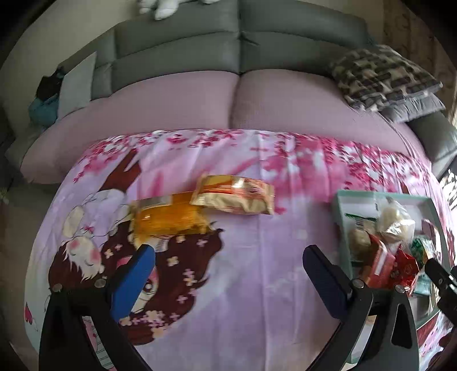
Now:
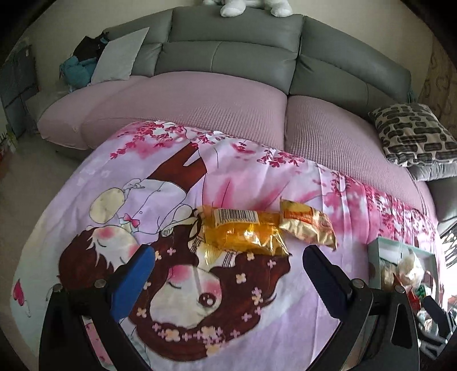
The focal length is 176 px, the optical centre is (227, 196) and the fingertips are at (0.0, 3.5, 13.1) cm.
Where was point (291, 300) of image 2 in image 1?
[228, 278]
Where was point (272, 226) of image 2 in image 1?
[186, 204]
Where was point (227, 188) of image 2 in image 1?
[158, 180]
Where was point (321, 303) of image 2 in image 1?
[268, 280]
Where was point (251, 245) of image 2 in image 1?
[174, 227]
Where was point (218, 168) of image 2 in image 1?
[152, 164]
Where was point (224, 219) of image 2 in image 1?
[141, 208]
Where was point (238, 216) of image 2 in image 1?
[152, 202]
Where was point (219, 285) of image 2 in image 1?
[156, 270]
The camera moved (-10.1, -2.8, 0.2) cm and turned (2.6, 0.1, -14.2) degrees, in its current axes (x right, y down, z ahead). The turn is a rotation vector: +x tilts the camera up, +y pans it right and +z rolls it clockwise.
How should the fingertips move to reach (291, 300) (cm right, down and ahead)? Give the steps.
Same point in image 1: (228, 278)
Lens distortion: too large to triangulate
Estimated depth ~ 17.7 cm
Right of the camera ~ 7.8 cm
Down from the camera ~ 12.6 cm
Offset = (right, down, depth) - fingertips = (7.8, 12.6, 17.7) - (0.0, 3.5, 13.1) = (7.8, 9.1, 4.6) cm
Between the fingers? no
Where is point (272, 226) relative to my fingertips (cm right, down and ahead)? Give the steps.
Same point in image 1: (186, 204)
Lens distortion: small
Corrected for the turn = (186, 204) rotated by (-2.6, -0.1, 14.2) degrees = (184, 202)
Disparity in x = 184 - 272 = -88 px
Pixels from centre = 184 - 227 = -43 px
Depth = (focal length * move right - pixels from centre * move ahead) / disparity = (176 * (-10.1) - (-43) * 0.2) / (-88) = (-1777.6 - (-8.6)) / (-88) = -1769 / (-88) = 20.1 cm
Right of the camera = (x - centre x) * depth / focal length = (272 - 227) * 20.1 / 176 = 5.1 cm
Down from the camera = (y - centre y) * depth / focal length = (226 - 196) * 20.1 / 176 = 3.4 cm
Offset = (right, down, depth) - fingertips = (5.1, 3.4, 20.1) - (0.0, 3.5, 13.1) = (5.1, -0.1, 7.0) cm
Between the fingers? no
